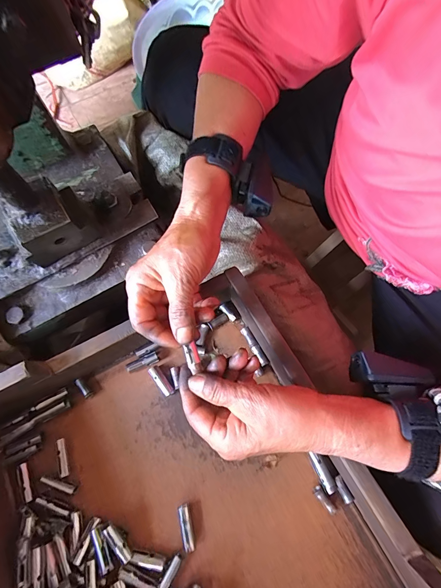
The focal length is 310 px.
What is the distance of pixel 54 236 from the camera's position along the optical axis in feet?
1.018

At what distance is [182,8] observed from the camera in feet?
2.394

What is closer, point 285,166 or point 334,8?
point 334,8

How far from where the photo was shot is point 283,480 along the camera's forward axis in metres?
0.323

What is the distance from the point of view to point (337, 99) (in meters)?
0.411

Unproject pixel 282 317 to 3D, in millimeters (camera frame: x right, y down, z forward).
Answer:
(75, 29, 381)

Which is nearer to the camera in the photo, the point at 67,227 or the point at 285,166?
the point at 67,227

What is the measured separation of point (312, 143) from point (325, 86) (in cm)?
7.1

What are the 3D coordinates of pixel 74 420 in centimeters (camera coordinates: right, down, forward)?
(-16.1, 14.0, 34.6)

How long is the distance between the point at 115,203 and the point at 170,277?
0.147 metres

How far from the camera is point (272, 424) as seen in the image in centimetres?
23.7

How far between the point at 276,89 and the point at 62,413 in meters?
0.430

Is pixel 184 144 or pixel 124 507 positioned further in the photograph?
pixel 184 144

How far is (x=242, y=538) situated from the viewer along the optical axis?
30.6 centimetres

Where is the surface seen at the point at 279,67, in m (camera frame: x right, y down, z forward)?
(0.061, -0.234, 0.324)

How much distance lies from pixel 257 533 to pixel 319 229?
2.367ft

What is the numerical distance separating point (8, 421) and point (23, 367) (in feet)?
0.295

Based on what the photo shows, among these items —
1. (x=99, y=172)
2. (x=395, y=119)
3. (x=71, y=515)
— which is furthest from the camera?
(x=99, y=172)

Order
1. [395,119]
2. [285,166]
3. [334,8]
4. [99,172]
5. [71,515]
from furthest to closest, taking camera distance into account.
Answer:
[285,166]
[99,172]
[71,515]
[395,119]
[334,8]

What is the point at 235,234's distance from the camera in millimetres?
413

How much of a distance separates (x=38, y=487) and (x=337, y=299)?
659 millimetres

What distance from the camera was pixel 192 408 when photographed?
0.875ft

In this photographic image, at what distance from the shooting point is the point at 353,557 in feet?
0.987
